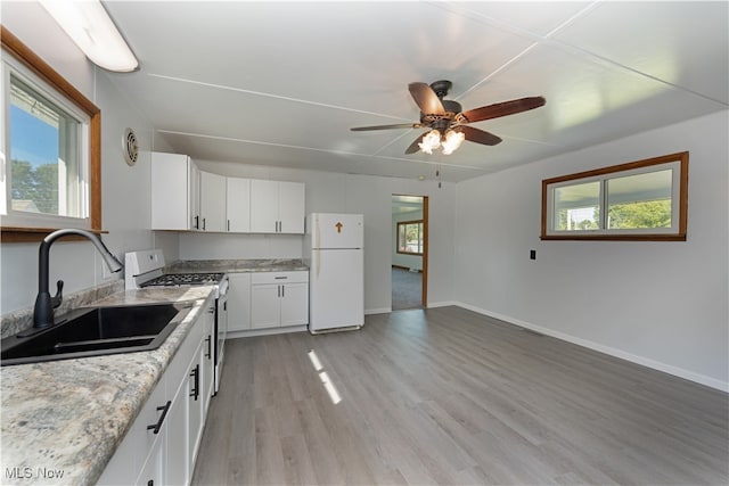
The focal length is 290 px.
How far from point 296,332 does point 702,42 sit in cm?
430

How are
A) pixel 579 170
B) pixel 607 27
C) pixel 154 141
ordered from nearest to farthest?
pixel 607 27, pixel 154 141, pixel 579 170

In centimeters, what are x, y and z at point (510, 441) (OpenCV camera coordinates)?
(94, 127, 184)

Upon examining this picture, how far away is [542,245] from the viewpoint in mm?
3941

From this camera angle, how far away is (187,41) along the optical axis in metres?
1.60

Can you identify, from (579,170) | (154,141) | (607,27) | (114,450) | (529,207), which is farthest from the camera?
(529,207)

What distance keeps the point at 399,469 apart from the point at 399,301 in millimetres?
4237

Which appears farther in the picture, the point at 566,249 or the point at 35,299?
the point at 566,249

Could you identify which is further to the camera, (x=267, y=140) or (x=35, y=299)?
(x=267, y=140)

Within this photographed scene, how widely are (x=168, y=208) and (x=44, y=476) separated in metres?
2.73

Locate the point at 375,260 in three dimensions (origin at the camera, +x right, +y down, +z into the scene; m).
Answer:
(0.18, 0.29, 4.93)

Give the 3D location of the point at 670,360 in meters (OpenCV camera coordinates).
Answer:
(2.91, 1.12, 2.75)

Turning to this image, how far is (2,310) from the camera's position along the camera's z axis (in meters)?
1.08

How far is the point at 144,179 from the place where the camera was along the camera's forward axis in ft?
8.14

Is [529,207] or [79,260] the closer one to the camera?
[79,260]

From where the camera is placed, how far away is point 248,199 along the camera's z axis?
12.7ft

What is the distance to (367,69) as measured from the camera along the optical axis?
185 centimetres

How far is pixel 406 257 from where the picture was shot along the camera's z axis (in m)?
11.0

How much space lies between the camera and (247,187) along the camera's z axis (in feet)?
12.7

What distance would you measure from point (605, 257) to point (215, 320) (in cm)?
404

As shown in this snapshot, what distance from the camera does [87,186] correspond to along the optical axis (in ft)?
5.36

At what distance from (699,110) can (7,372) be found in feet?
14.4

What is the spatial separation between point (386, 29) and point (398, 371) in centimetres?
269
